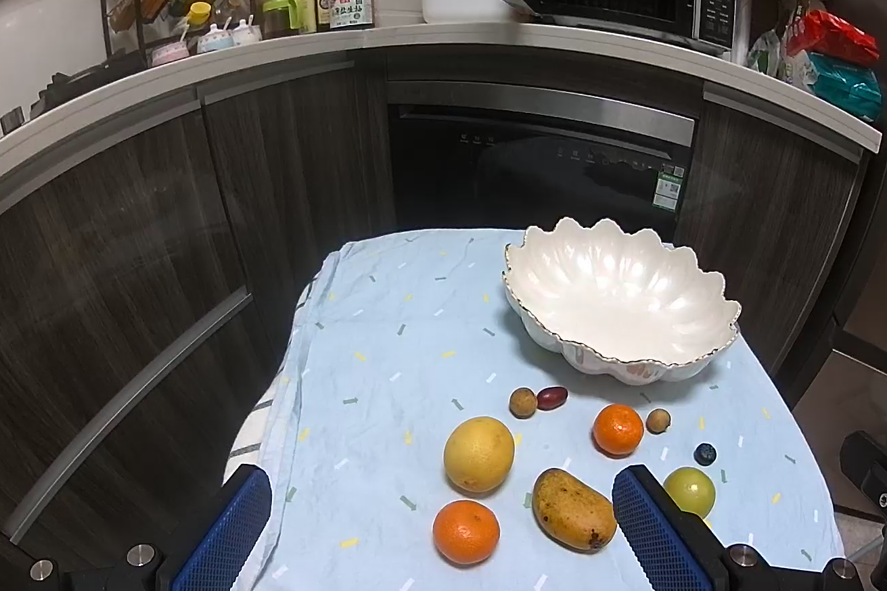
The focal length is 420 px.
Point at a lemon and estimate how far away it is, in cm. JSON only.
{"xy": [478, 456], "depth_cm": 29.3}
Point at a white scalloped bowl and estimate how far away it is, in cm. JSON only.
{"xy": [632, 309], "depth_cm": 48.6}
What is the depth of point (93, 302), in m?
0.390
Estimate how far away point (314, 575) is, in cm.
26.5
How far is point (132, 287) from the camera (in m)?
0.441
